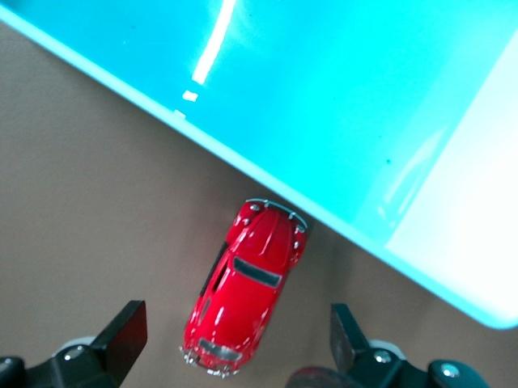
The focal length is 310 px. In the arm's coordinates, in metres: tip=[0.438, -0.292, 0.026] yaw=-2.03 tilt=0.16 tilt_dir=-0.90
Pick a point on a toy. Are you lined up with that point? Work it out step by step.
Toy: pixel (263, 246)
Spot straight below the gripper: (240, 309)
Error right in the image ≈ 0.012 m
Error up in the image ≈ 0.035 m
Image right, in the arm's axes = (cos(yaw), sin(yaw)) = (cos(-2.03), sin(-2.03)) = (-0.443, -0.896)
Image up, in the arm's axes = (-sin(yaw), cos(yaw)) = (0.896, -0.443)
Move = error right × image right + error up × image up = 0.012 × (-0.443, -0.896) + 0.035 × (0.896, -0.443) = (0.026, -0.026) m
Target = tip + move = (0.438, -0.292) + (0.026, -0.026) = (0.464, -0.318) m
Distance to move = √(0.026² + (-0.026)²) = 0.037 m
Lined up (within 0.02 m)? 0.037 ≥ 0.02, so no
